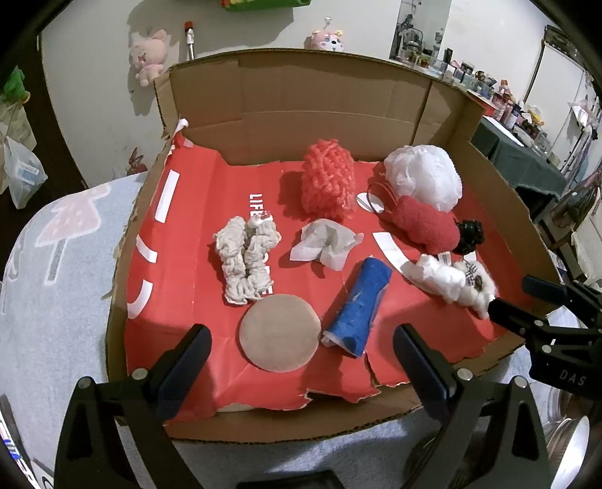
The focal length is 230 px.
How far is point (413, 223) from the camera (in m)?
0.191
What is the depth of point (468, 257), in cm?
20.5
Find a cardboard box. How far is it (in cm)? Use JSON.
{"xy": [258, 106], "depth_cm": 19.3}
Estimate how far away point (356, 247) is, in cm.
19.6
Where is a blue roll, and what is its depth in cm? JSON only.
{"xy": [350, 330], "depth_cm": 13.9}
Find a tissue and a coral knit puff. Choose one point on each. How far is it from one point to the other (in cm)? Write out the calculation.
Tissue: pixel (327, 242), depth ≈ 17.3 cm
Coral knit puff: pixel (329, 172), depth ≈ 17.8 cm
Gap in the image plane ≈ 5.8 cm
Depth gap = 17.8 - 17.3 = 0.5 cm
Distance = sqrt(gap in the image plane^2 + depth gap^2) = sqrt(5.8^2 + 0.5^2) = 5.8 cm
